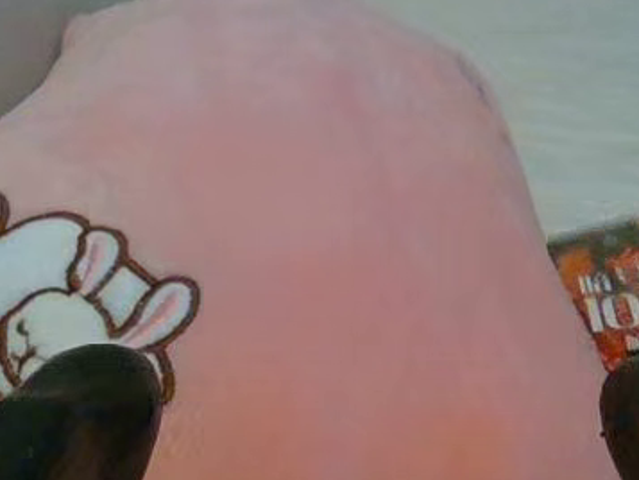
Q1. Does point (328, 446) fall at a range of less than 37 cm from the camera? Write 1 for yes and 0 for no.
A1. 1

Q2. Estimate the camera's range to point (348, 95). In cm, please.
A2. Approximately 26.1 cm

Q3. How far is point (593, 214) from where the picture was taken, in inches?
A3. Approximately 17.2 in

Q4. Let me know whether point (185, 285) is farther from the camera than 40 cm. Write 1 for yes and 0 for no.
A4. 0

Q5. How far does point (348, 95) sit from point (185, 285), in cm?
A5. Approximately 10.9 cm

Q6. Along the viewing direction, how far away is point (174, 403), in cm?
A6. Approximately 15.9 cm

